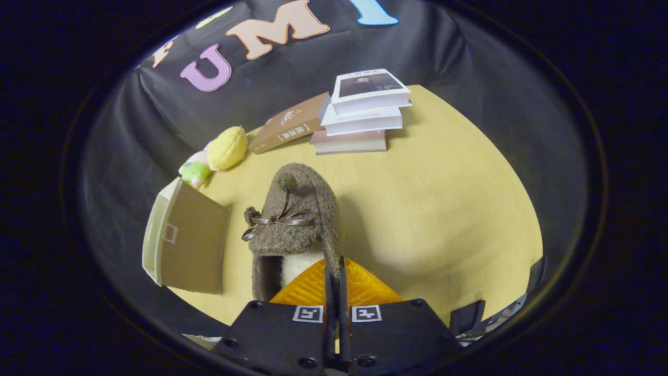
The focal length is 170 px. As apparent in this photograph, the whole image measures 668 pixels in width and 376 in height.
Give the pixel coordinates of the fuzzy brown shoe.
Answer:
(292, 219)

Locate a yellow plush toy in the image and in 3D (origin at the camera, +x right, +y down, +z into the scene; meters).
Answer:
[227, 148], at (-0.347, -0.168, 0.436)

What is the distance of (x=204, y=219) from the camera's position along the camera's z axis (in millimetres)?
304

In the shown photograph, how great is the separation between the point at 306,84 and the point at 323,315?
0.80 meters

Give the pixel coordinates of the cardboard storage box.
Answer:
(188, 243)

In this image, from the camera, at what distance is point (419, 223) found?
0.24 meters

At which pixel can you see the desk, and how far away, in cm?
(443, 209), 23.9 cm

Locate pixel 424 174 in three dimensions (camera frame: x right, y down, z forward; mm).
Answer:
(154, -41, 277)

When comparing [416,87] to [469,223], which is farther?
[416,87]

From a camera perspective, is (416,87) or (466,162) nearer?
(466,162)

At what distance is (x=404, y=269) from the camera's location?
0.22 metres

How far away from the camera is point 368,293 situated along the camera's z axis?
8.9 centimetres

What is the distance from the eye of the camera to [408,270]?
215mm

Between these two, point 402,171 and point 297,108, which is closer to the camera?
point 402,171

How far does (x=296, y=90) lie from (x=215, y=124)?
1.638 ft

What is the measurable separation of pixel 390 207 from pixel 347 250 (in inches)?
4.23

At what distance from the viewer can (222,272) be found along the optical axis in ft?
1.00

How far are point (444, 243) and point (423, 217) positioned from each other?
60mm

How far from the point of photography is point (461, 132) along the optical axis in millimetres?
286

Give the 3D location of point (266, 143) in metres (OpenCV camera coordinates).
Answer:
(-0.203, -0.166, 0.438)

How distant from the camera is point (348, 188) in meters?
0.32
